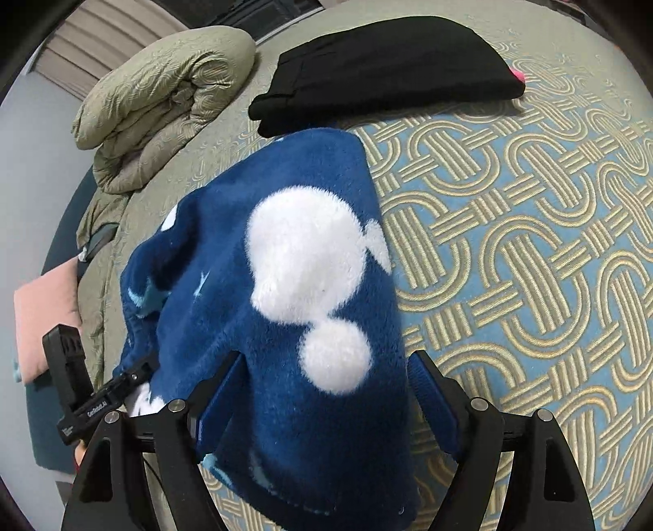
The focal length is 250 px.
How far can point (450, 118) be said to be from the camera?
178mm

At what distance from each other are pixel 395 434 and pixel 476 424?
0.176ft

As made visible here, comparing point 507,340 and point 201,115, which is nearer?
point 507,340

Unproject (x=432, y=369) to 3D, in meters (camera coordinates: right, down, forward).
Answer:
(0.043, 0.034, 0.093)

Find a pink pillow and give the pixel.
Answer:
(45, 323)

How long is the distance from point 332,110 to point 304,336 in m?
0.23

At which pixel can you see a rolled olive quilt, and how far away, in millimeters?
(163, 102), 453 millimeters

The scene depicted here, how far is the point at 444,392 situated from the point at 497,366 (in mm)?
68

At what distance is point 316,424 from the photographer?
0.322ft

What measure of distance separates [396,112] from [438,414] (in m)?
0.26

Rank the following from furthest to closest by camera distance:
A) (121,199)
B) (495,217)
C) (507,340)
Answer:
1. (121,199)
2. (495,217)
3. (507,340)

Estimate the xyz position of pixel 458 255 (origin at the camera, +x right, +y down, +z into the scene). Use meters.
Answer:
(0.085, -0.020, 0.148)

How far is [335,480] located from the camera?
92 millimetres

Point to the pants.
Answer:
[286, 286]

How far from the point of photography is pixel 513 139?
14.2cm

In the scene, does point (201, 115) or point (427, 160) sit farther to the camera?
point (201, 115)

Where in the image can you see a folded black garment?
(388, 70)

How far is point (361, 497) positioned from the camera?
0.292ft

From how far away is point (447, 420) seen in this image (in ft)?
0.23

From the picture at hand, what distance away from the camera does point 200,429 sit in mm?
64

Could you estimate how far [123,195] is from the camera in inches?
26.47
